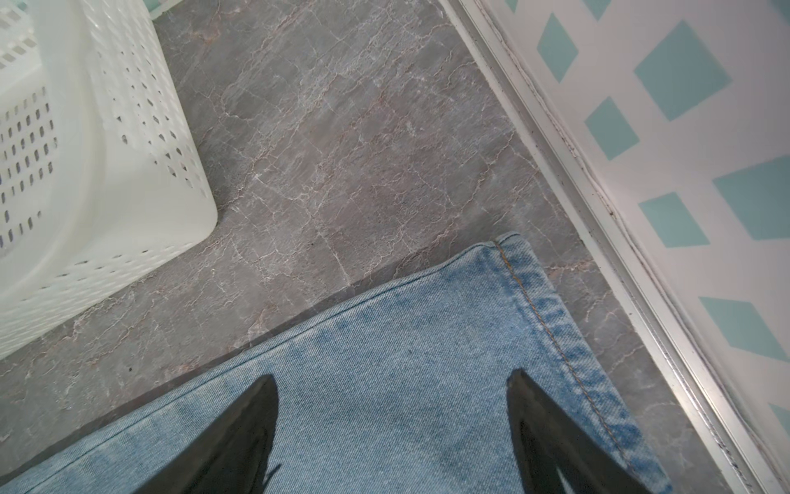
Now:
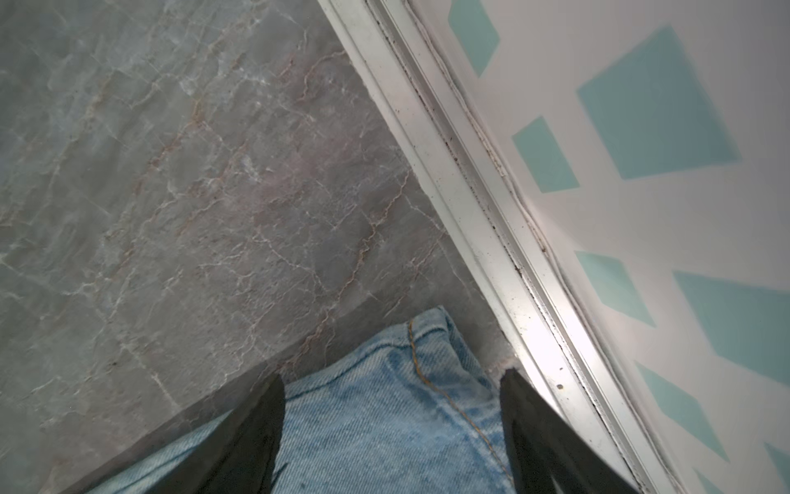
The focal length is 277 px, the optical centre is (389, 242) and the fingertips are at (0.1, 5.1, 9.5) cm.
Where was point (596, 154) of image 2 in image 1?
[649, 112]
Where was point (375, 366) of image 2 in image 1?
[472, 258]
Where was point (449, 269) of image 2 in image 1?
[541, 195]
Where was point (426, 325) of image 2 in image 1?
[507, 239]
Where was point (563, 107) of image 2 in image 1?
[624, 83]
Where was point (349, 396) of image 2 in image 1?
[452, 279]
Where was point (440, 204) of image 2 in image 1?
[535, 151]
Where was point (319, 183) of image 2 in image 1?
[453, 137]
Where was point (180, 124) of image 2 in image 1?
[371, 103]
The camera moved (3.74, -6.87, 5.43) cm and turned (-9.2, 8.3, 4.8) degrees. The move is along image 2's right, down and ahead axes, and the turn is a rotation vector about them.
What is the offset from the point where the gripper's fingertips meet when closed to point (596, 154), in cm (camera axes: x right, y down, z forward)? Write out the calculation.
Same point in image 1: (649, 112)
Lens distortion: small, but non-square pixels can throw off triangulation
Estimated depth ≈ 9.3 cm
Right of the camera ≈ 7.0 cm
Down from the camera ≈ -2.7 cm
From the fingertips = (right, down, depth) − fingertips = (7.0, -2.7, 9.3) − (0.1, 5.1, 9.5) = (6.9, -7.8, -0.2) cm
Between the fingers? no
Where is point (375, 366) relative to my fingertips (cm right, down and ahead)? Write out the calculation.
Same point in image 1: (472, 258)
Lens distortion: small
Corrected for the turn = (472, 258) rotated by (9.2, -8.3, -4.8) degrees = (429, 208)
Shift in y = 208 − 366 = -158 px
Pixels from centre = 208 − 242 = -34 px
Depth = (focal length × move down − pixels from centre × move ahead) ÷ shift = (277 × (-6.87) − (-34) × 5.43) ÷ (-158) = (-1902.99 − (-184.62)) ÷ (-158) = -1718.37 ÷ (-158) = 10.9 cm
Right of the camera ≈ -0.5 cm
Down from the camera ≈ 4.5 cm
From the fingertips = (right, down, depth) − fingertips = (-0.5, 4.5, 10.9) − (0.1, 5.1, 9.5) = (-0.6, -0.6, 1.4) cm
Between the fingers? maybe
